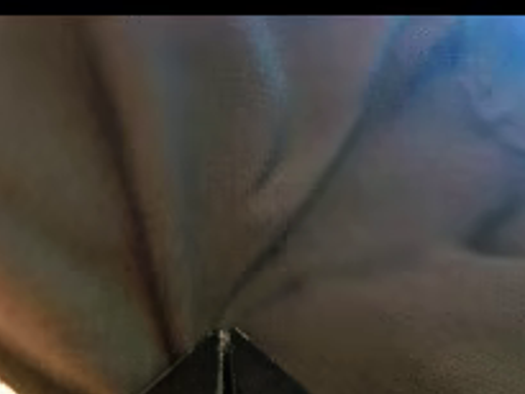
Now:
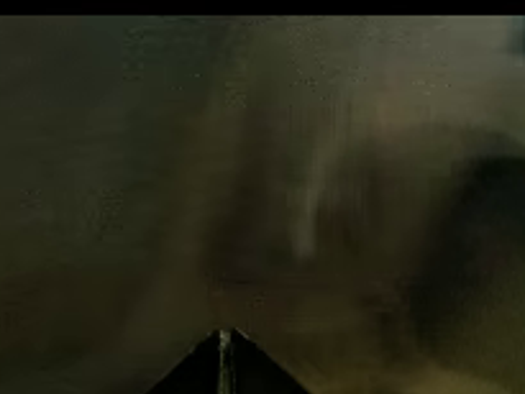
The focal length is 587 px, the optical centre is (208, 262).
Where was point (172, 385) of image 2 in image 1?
on the gripper
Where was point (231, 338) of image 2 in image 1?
on the gripper
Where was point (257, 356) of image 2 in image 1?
on the gripper
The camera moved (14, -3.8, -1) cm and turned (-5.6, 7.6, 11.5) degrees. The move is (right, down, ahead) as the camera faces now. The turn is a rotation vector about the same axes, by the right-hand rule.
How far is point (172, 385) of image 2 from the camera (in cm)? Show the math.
Match in image 1: it moves with the camera, so can't triangulate
Depth ≈ 12.5 cm
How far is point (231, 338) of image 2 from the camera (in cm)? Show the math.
Match in image 1: it moves with the camera, so can't triangulate
Depth ≈ 15.6 cm
